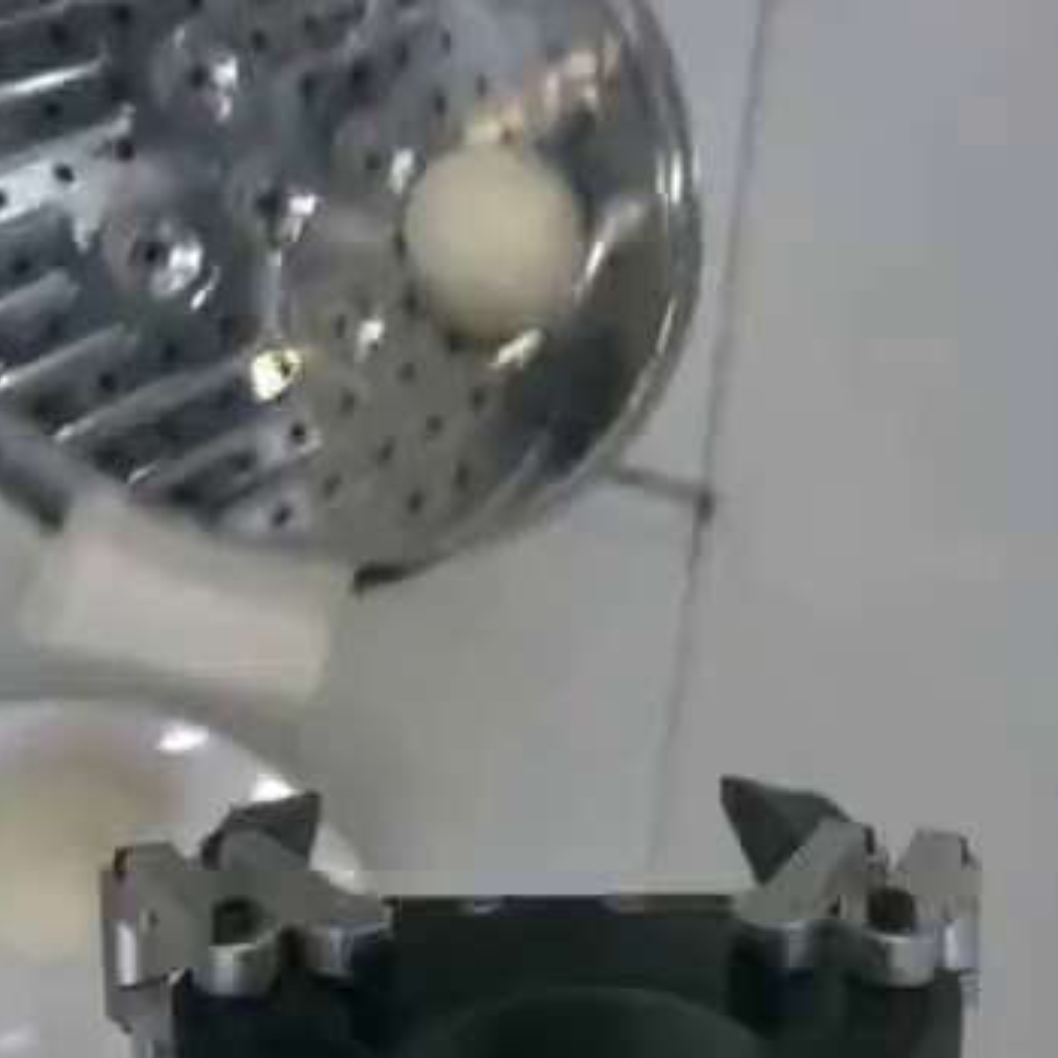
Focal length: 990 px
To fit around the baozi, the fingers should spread 69 mm.
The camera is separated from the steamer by 360 mm.
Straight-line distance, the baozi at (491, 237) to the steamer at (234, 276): 96 mm.
